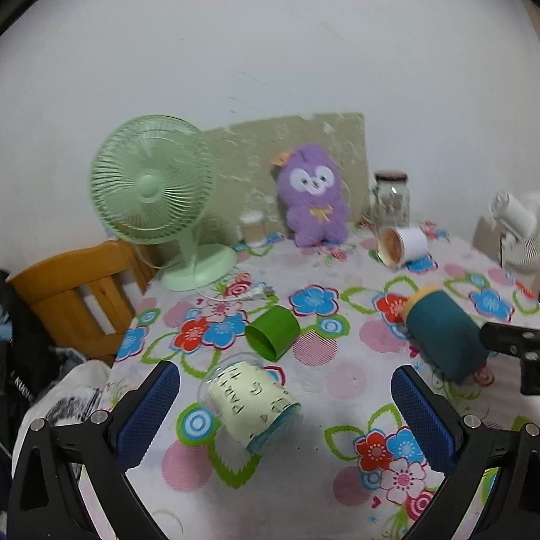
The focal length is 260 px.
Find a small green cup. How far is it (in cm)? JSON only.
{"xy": [273, 332], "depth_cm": 27.5}
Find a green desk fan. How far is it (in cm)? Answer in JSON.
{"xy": [157, 195], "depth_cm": 32.7}
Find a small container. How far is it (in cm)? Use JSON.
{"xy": [252, 229], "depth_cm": 55.4}
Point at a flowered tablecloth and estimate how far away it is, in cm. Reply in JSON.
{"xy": [323, 374], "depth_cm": 26.8}
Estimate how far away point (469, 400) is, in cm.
19.4
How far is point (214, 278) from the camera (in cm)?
47.9
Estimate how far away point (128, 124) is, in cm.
26.8
